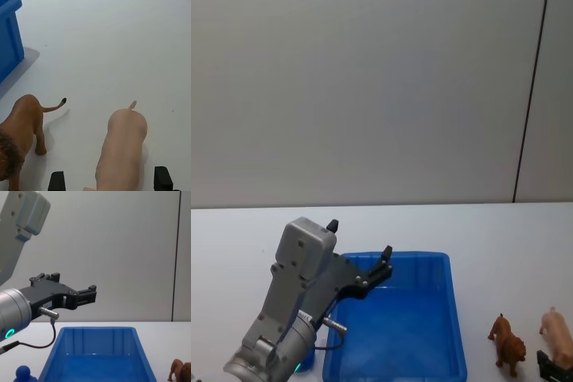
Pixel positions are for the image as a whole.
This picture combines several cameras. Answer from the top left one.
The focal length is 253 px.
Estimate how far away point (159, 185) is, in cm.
15.5
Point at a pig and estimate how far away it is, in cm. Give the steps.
Location: (120, 145)
Opposite edges: (99, 159), (139, 174)
Span in the image = sqrt((139 - 99)^2 + (174 - 159)^2) = 43 px
Real span: about 2.8 cm
Depth = focal length * real span / span in the image = 253 * 2.8 / 43 = 16.5 cm
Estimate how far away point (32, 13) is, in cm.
39.4
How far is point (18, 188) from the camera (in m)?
0.184
